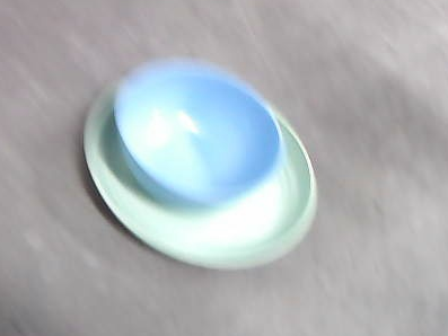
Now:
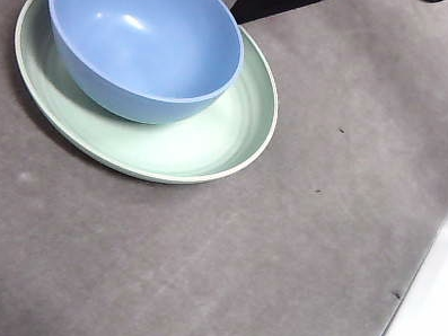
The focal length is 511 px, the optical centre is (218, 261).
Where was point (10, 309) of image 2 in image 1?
out of view
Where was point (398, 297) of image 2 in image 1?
out of view
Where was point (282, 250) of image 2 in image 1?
[318, 324]
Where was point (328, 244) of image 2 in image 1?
[363, 317]
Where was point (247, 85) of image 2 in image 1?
[287, 170]
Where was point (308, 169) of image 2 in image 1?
[344, 245]
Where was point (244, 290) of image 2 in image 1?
out of view
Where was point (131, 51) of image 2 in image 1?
[184, 144]
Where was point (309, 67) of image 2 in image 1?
[346, 148]
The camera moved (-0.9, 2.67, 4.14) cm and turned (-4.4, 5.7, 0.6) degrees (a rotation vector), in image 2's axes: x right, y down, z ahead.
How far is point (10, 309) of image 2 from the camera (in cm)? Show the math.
Same point in image 1: out of view, so can't triangulate
Estimated depth ~ 29.8 cm
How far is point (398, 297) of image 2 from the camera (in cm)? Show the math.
Same point in image 1: out of view, so can't triangulate
Estimated depth ~ 41.8 cm
